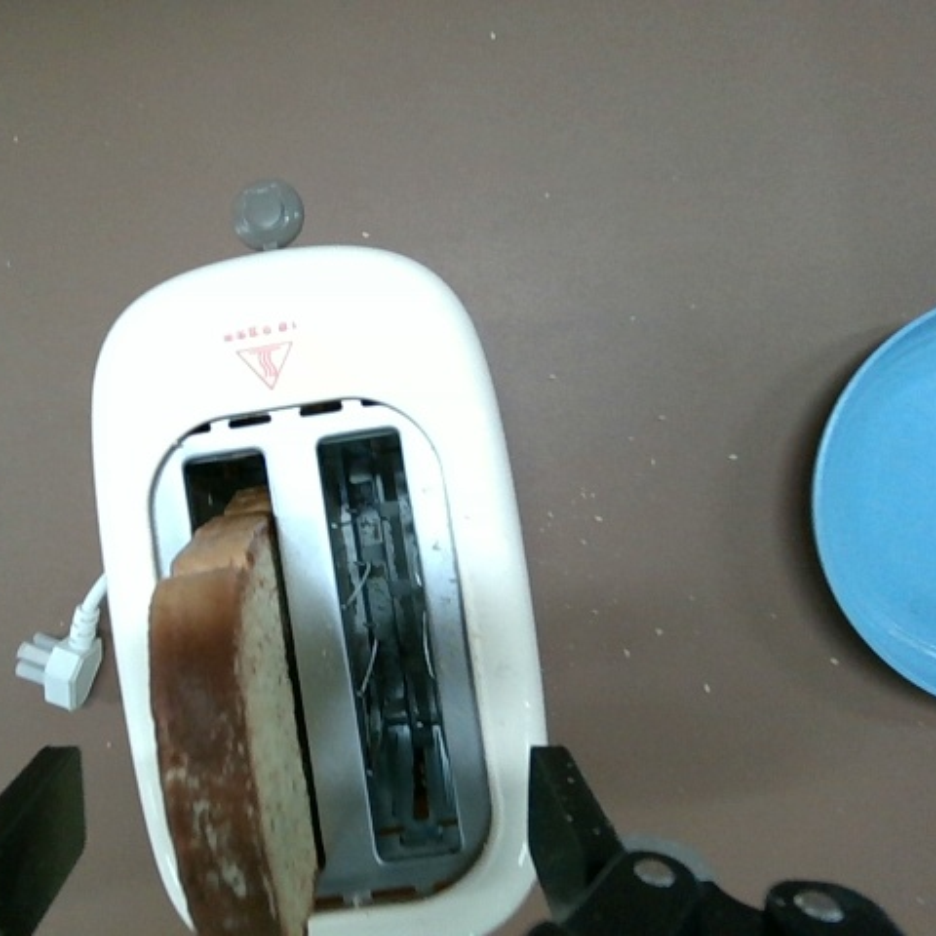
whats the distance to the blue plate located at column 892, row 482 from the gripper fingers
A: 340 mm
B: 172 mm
A: 340 mm
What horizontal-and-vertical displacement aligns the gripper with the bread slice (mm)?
left by 17 mm, up by 19 mm
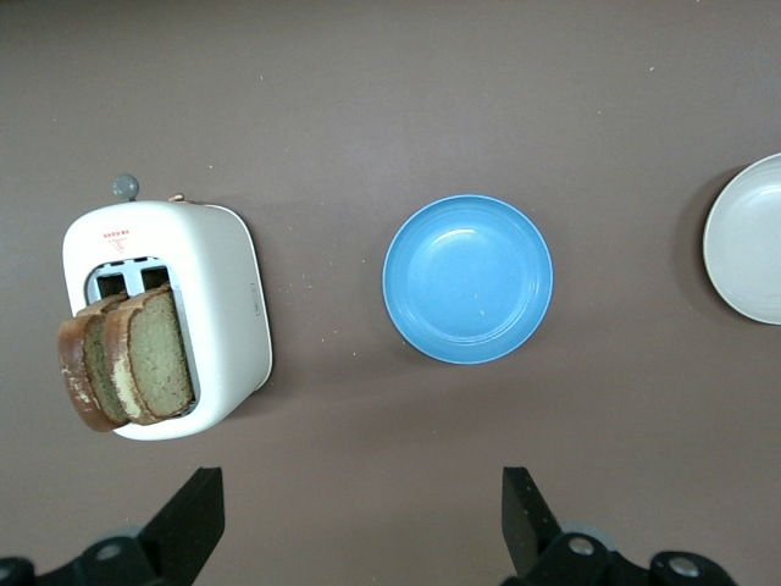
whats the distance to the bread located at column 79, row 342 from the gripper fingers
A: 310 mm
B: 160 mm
A: 310 mm
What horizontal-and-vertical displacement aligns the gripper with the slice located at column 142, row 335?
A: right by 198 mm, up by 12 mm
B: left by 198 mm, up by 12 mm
B: left by 198 mm, up by 12 mm
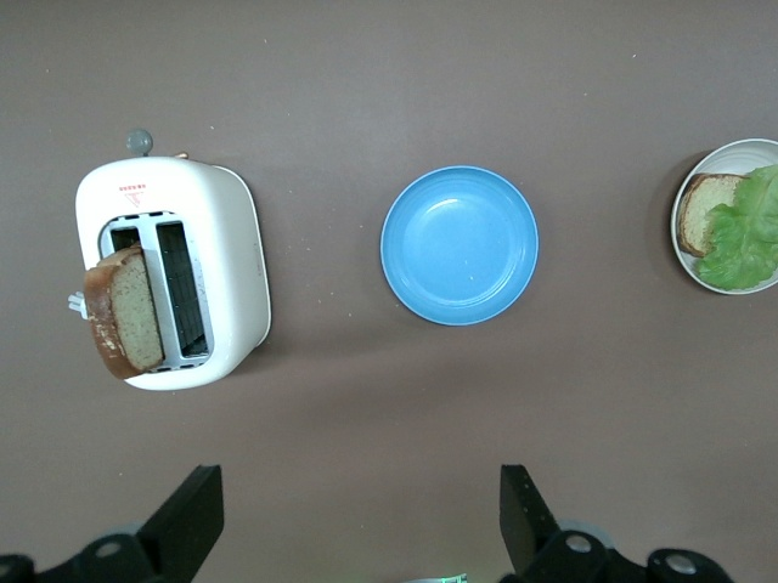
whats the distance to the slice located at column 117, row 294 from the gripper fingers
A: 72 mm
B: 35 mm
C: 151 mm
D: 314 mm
D: 314 mm
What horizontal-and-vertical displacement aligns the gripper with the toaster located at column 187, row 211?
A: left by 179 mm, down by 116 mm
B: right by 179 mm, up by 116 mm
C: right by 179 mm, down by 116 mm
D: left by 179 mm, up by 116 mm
D: left by 179 mm, up by 116 mm
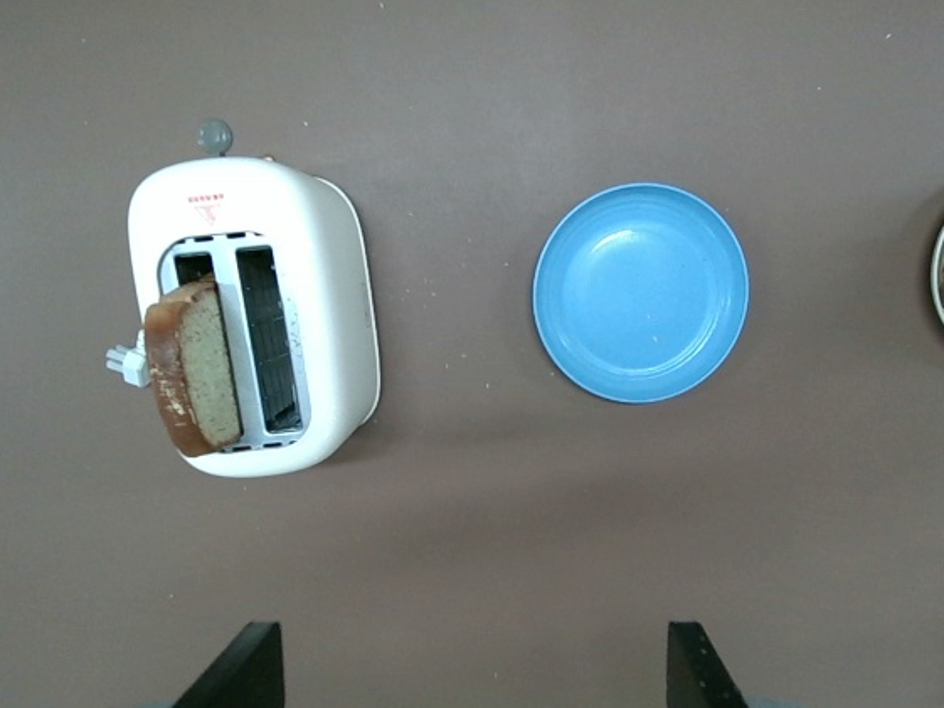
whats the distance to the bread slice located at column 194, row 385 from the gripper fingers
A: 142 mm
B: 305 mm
B: 305 mm
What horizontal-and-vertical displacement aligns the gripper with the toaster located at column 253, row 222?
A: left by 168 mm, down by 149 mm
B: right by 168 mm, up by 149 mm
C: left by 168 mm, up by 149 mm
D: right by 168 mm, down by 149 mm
C: left by 168 mm, up by 149 mm
